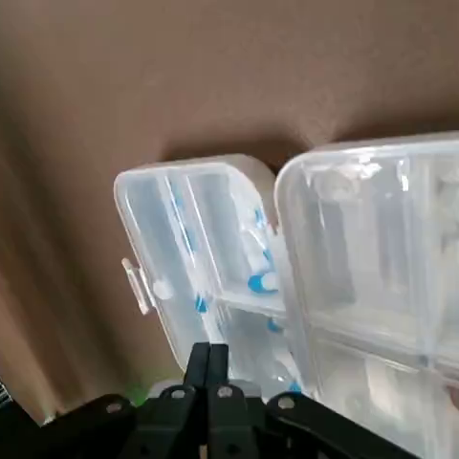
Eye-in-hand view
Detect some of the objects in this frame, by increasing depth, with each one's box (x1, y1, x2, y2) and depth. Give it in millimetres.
white pill: [438, 210, 458, 234]; 82 mm
white pill: [152, 279, 174, 300]; 178 mm

